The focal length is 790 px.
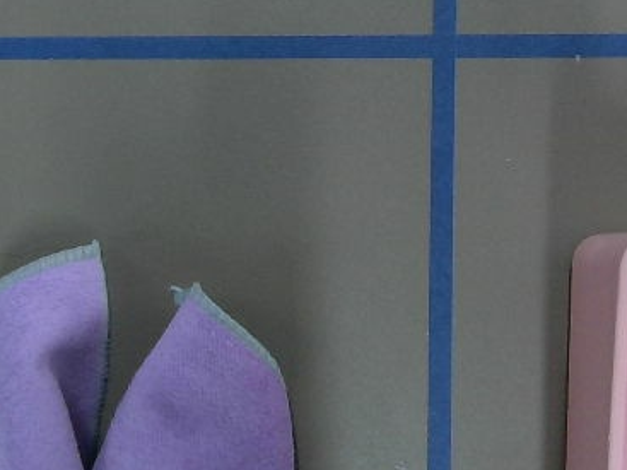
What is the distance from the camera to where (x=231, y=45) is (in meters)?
0.342

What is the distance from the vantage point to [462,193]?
1.106ft

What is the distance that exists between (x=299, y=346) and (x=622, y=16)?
197mm

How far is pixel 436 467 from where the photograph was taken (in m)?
0.346

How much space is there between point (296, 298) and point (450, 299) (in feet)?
0.218

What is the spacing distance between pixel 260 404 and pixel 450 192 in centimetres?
11.8

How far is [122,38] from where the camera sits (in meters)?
0.346

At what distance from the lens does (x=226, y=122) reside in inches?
13.57

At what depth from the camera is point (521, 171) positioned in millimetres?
334

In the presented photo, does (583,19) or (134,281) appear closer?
(583,19)

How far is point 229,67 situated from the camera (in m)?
0.343

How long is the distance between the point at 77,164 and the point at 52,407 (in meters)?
0.107

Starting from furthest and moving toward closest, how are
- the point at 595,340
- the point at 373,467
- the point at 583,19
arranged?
the point at 373,467 > the point at 583,19 > the point at 595,340

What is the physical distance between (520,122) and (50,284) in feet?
0.679

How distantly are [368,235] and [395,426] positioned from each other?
8.3 centimetres

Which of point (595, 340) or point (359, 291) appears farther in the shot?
point (359, 291)

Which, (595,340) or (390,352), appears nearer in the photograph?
(595,340)

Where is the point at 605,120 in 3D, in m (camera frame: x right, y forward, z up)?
(0.123, 0.329, 0.048)

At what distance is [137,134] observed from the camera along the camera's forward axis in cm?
34.9

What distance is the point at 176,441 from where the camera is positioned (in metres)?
0.307

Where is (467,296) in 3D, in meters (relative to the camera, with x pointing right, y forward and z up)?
(0.066, 0.340, -0.026)

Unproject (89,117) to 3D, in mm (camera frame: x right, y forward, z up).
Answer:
(-99, 350, 52)

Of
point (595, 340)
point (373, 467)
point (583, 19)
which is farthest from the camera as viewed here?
point (373, 467)
